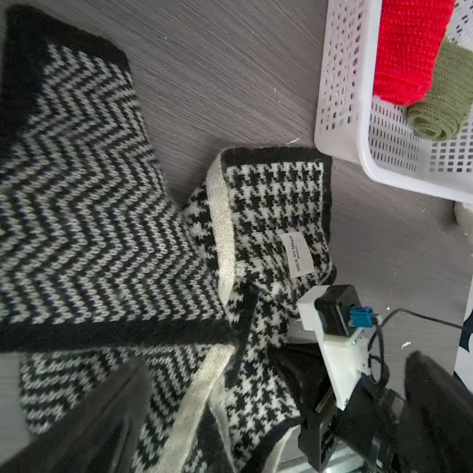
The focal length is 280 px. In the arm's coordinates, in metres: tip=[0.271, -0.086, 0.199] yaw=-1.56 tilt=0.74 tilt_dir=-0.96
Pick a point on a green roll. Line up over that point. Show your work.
Green roll: pixel (437, 115)
Where the gripper would land: (157, 277)
Offset right in the image ≈ 0.390 m
Offset up in the image ≈ 0.167 m
Image right, in the arm's axes = (cos(yaw), sin(yaw)) = (cos(-1.56), sin(-1.56)) = (0.011, -1.000)
Image up, in the arm's axes = (-sin(yaw), cos(yaw)) = (1.000, 0.011)
Move = offset right · image right + offset up · image up = 0.390 · (0.011, -1.000) + 0.167 · (1.000, 0.011) = (0.171, -0.388) m
Goal = tip + move = (0.271, -0.086) + (0.171, -0.388) = (0.442, -0.474) m
Distance to move = √(0.171² + (-0.388)²) = 0.424 m
Already lined up (within 0.02 m)? 0.424 ≥ 0.02, so no
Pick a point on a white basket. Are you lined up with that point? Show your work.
White basket: pixel (363, 130)
Where the gripper would land: (157, 277)
Offset right in the image ≈ 0.156 m
Offset up in the image ≈ 0.110 m
Image right, in the arm's axes = (cos(yaw), sin(yaw)) = (cos(-1.56), sin(-1.56)) = (0.011, -1.000)
Image up, in the arm's axes = (-sin(yaw), cos(yaw)) = (1.000, 0.011)
Move = offset right · image right + offset up · image up = 0.156 · (0.011, -1.000) + 0.110 · (1.000, 0.011) = (0.112, -0.155) m
Goal = tip + move = (0.271, -0.086) + (0.112, -0.155) = (0.383, -0.241) m
Distance to move = √(0.112² + (-0.155)²) = 0.191 m
Lined up (within 0.02 m)? 0.191 ≥ 0.02, so no
